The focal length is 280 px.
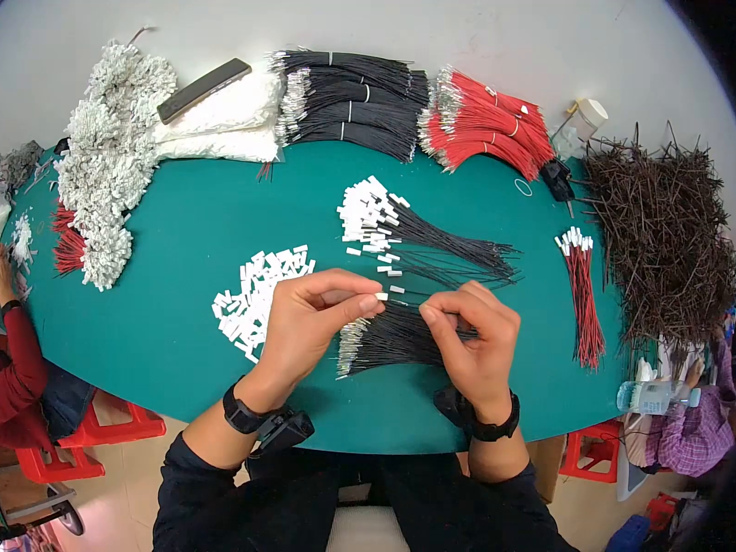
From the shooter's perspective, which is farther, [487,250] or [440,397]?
[487,250]

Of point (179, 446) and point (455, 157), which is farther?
point (455, 157)

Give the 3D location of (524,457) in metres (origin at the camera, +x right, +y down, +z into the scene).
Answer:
(0.217, 0.236, 0.277)

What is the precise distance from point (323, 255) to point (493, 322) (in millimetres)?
245

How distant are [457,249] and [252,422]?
34.2 cm

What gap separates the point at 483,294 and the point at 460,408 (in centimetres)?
13.4

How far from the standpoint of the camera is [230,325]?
13.34 inches

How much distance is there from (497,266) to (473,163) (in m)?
0.195

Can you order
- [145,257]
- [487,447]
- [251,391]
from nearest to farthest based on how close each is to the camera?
[251,391] → [487,447] → [145,257]

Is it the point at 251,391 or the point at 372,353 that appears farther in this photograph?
the point at 372,353

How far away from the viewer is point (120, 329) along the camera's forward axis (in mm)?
324

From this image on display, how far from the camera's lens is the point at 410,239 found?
39.6 cm

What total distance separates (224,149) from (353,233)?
256 mm

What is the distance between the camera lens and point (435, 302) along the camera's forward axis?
237 mm

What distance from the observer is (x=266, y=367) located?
231 millimetres

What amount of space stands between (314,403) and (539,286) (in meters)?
0.389

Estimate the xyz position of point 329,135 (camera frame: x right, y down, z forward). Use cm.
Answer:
(-5.9, -23.2, 42.3)

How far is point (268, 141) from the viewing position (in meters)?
0.393

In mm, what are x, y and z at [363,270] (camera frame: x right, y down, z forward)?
(-7, -8, 383)

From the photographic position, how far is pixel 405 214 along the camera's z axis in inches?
15.63

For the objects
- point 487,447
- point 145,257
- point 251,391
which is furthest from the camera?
point 145,257

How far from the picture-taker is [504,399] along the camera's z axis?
0.766 feet

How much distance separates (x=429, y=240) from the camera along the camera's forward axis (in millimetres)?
396
